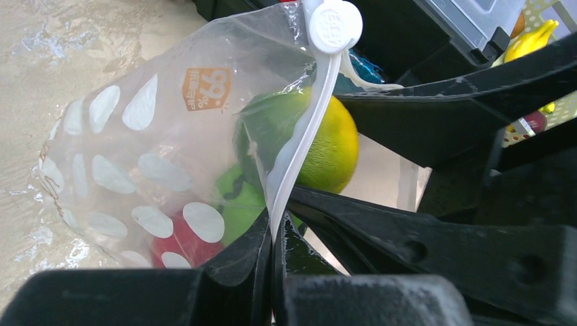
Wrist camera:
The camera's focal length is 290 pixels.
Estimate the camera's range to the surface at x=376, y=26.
About 245 mm.
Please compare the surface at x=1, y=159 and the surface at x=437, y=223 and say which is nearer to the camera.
The surface at x=437, y=223.
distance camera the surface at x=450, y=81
About 136 mm.
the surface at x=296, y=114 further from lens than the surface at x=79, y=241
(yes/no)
No.
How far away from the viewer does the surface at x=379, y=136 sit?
About 171 mm.
